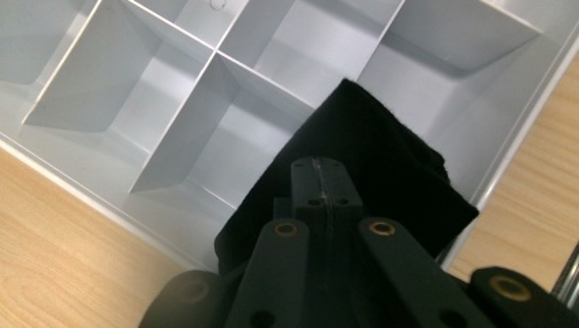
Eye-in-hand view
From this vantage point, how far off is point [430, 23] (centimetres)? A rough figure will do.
16 cm
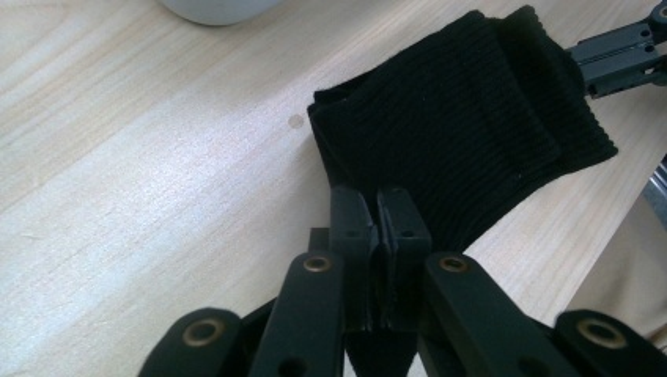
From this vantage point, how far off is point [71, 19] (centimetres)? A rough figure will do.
13 cm
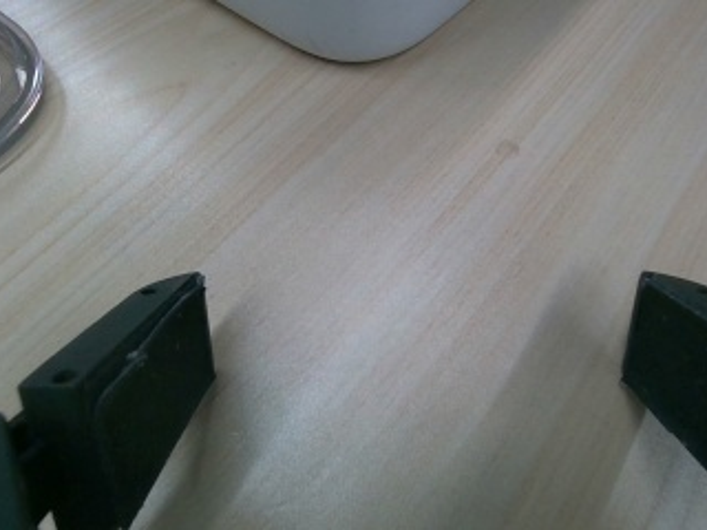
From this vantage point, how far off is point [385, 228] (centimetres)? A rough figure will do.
12 cm
